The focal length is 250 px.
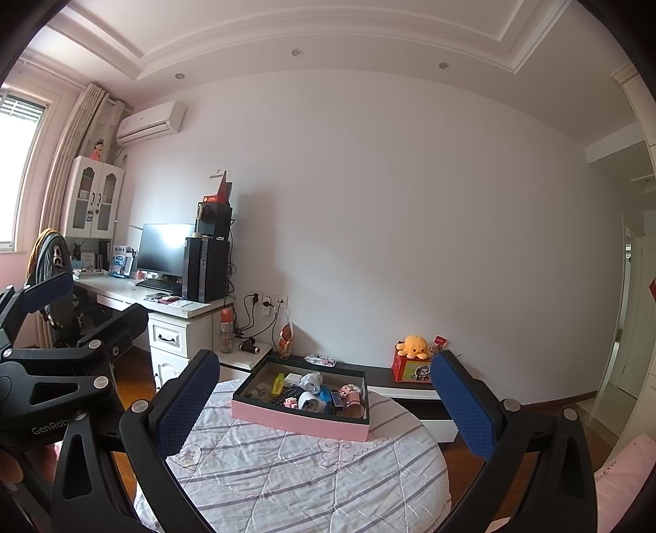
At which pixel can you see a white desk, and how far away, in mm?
(164,304), 1154 mm

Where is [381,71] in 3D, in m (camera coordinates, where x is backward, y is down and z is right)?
(-1.428, -1.629, 0.459)

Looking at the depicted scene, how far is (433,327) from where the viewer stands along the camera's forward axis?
59.29 inches

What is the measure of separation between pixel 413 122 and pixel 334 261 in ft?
3.79

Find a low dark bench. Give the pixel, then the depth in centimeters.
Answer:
[406, 388], 127.3 centimeters

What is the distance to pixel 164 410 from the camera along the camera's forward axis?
70 millimetres

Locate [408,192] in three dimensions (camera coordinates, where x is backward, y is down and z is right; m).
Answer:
(-1.489, -0.563, 0.551)

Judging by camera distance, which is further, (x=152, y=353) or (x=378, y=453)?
(x=152, y=353)

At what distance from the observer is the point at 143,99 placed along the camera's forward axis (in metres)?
1.62

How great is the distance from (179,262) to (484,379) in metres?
2.30

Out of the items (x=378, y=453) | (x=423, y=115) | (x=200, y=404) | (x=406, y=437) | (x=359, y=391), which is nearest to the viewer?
(x=200, y=404)

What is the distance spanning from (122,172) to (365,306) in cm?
253.4

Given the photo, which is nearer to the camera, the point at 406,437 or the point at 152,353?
the point at 406,437

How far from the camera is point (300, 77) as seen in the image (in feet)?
4.98

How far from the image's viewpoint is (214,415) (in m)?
0.44

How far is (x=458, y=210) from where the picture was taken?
57.36 inches

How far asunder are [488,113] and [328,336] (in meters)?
2.15

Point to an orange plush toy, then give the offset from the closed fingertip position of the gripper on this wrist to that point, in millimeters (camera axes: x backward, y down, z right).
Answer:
[414,347], offset (-1203, 338, 517)

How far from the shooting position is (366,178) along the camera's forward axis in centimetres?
151.3

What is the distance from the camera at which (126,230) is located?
1750 millimetres
